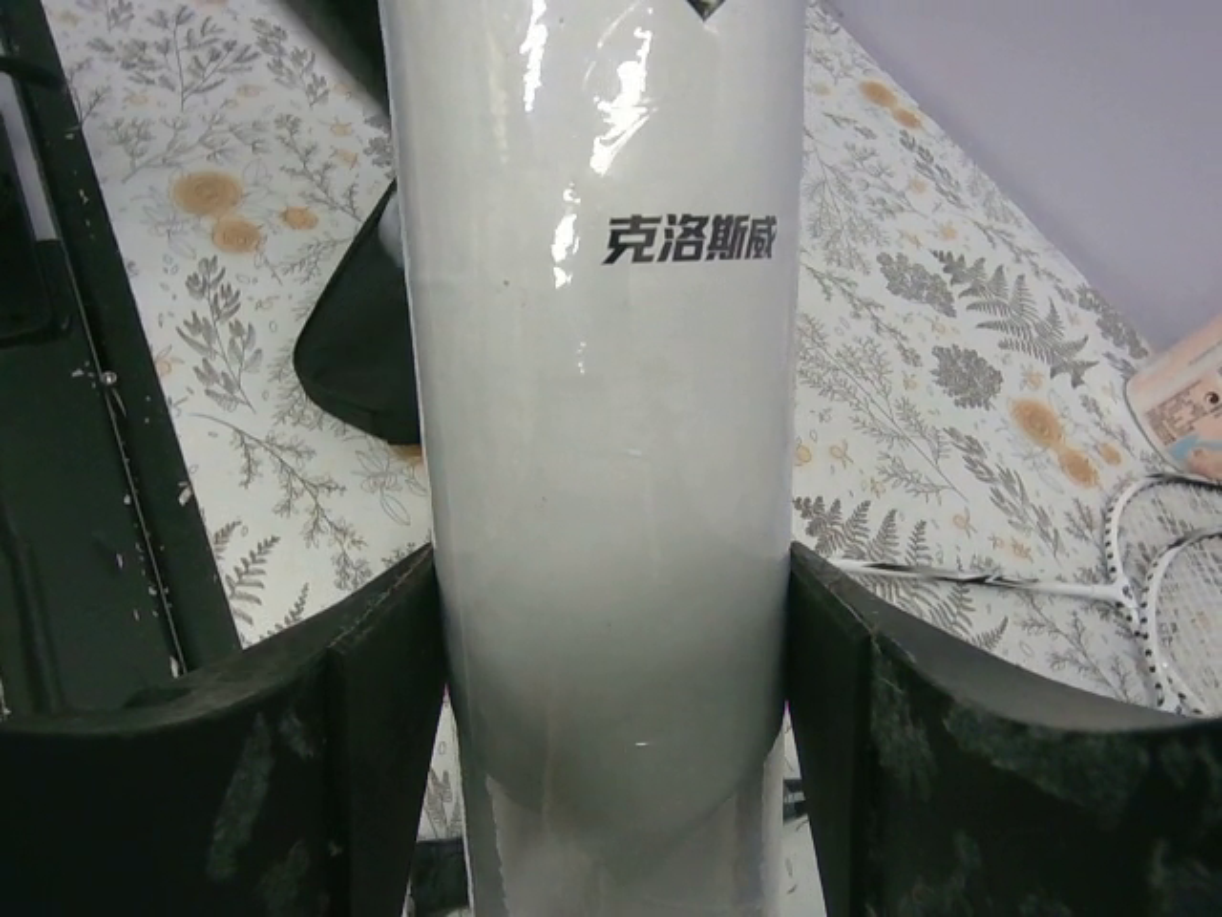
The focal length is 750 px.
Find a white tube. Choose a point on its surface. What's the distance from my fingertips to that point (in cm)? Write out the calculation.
Where the fingertips would meet: at (609, 564), depth ≈ 14.9 cm
White tube: at (600, 151), depth ≈ 8.4 cm
Forward = object depth - fingertip depth = 8.4 - 14.9 = -6.5 cm
Right of the fingertips ≈ 0.0 cm
Down from the fingertips ≈ -5.5 cm
Straight-line distance = sqrt(forward^2 + right^2 + down^2) = sqrt((-6.5)^2 + 0.0^2 + (-5.5)^2) = 8.5 cm
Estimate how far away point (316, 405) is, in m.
0.396
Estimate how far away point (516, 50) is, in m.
0.081
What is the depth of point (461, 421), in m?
0.098
